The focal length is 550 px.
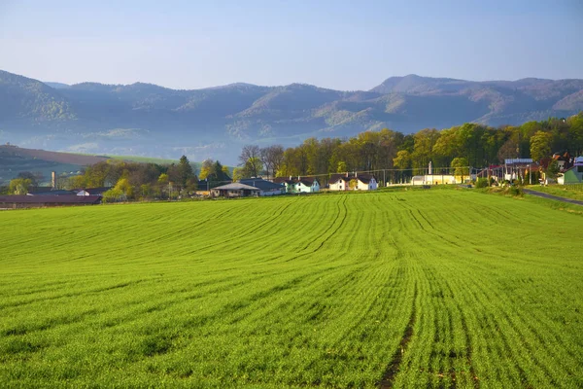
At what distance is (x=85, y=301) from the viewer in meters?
15.6

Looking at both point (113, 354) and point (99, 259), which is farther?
point (99, 259)

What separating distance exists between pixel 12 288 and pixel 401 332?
40.8ft

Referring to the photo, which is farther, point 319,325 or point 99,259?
point 99,259

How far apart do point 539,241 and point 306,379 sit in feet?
102

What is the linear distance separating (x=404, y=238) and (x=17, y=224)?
41605 mm

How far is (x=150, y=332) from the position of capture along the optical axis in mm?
12422

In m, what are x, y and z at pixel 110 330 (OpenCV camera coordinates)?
(-4.07, 3.05, 12.45)

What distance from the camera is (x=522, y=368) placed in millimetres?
10719

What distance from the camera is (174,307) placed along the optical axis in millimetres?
14820

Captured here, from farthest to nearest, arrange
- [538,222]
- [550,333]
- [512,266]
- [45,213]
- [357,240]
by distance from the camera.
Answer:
1. [45,213]
2. [538,222]
3. [357,240]
4. [512,266]
5. [550,333]

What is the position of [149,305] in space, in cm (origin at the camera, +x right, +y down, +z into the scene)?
(-384, 300, 1494)

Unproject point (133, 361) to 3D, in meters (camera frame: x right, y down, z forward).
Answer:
(-3.03, 3.19, 10.62)

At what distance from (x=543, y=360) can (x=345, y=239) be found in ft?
103

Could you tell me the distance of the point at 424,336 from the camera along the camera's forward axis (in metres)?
12.7

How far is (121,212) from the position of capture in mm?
72625

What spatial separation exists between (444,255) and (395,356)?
68.0ft

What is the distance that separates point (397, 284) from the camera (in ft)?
65.2

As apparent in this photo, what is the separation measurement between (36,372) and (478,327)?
32.3 ft

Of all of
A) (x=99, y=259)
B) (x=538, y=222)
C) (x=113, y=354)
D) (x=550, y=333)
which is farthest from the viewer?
(x=538, y=222)

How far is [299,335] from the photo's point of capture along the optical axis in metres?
12.6

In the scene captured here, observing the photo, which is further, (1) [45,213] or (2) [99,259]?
(1) [45,213]

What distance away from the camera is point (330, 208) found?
72.0 meters
